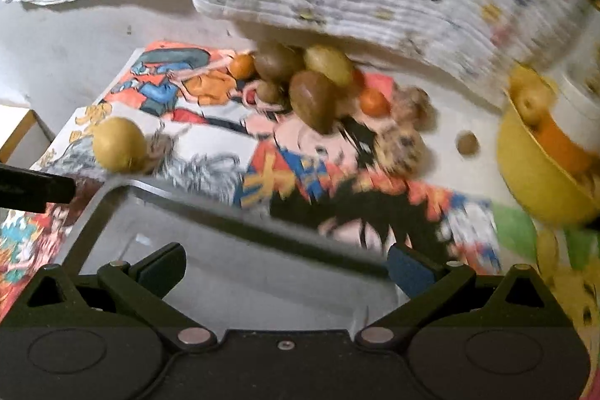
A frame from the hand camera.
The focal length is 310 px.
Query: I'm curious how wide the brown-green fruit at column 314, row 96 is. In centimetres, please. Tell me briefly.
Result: Something like 5.1 cm.
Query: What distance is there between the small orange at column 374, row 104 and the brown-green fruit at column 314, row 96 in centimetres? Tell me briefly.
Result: 8.0 cm
